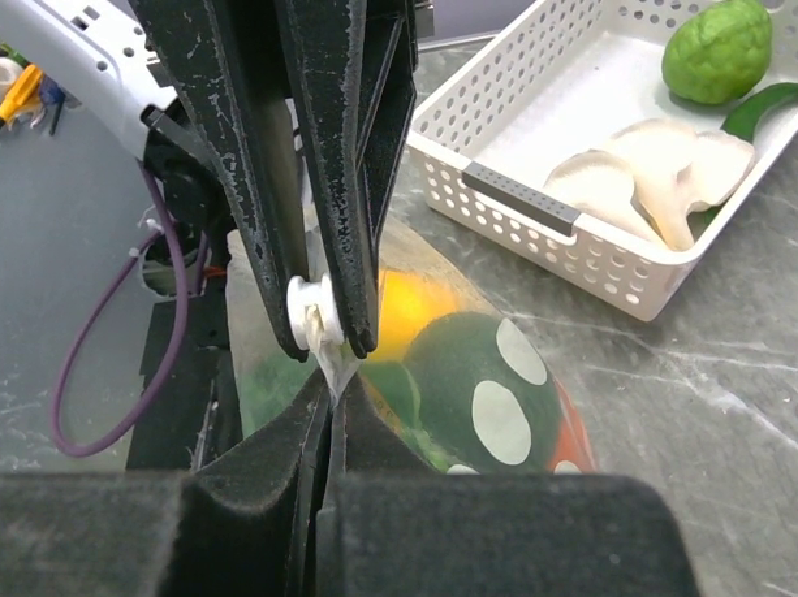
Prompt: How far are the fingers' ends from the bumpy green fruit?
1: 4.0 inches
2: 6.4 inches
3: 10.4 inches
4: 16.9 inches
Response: 4

